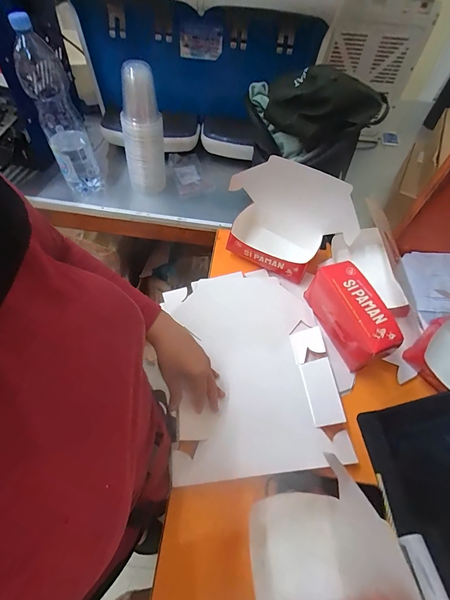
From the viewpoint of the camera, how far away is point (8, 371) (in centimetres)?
21.4

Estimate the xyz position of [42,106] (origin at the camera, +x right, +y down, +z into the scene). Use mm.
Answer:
(-366, -389, 632)

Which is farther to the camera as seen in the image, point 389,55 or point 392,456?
point 389,55

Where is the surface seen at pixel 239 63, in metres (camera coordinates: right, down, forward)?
(0.034, -0.557, 0.734)

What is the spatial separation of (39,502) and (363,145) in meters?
1.157

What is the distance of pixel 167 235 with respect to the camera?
2.692 ft

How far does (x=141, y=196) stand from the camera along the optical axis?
2.613ft

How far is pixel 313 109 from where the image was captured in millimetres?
557

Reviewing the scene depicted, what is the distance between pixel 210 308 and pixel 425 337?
0.403 meters

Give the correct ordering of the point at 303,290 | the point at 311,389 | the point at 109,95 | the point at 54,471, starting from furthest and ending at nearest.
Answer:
the point at 109,95, the point at 303,290, the point at 311,389, the point at 54,471

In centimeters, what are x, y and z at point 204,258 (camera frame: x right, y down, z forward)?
(-8.7, -18.2, 137.4)

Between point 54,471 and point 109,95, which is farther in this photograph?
point 109,95

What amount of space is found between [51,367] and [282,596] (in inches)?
17.40

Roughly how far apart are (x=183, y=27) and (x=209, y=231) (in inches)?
17.57

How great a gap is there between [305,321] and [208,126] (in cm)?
60.2

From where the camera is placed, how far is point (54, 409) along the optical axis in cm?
22.9

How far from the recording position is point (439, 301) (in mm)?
632

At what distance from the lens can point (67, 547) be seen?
204 millimetres

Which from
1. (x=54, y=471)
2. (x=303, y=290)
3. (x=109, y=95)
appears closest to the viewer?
(x=54, y=471)

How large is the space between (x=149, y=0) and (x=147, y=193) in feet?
1.265

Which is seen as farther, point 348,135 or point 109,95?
point 109,95

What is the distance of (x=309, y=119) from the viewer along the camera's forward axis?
1.894ft

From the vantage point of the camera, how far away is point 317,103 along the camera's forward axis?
55.4cm
